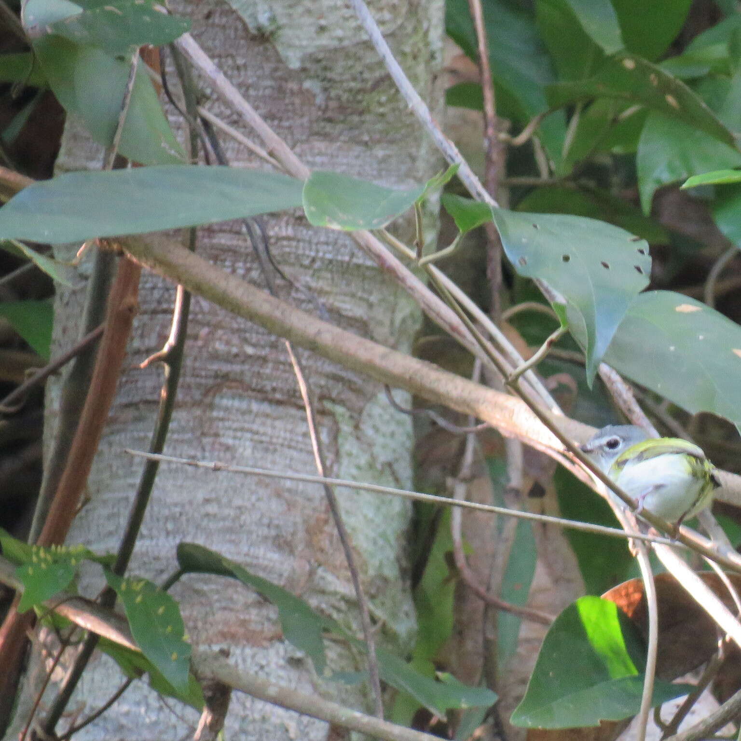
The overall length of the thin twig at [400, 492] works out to eleven inches.
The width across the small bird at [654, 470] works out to two inches.
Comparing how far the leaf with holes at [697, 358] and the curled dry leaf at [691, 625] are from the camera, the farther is the curled dry leaf.
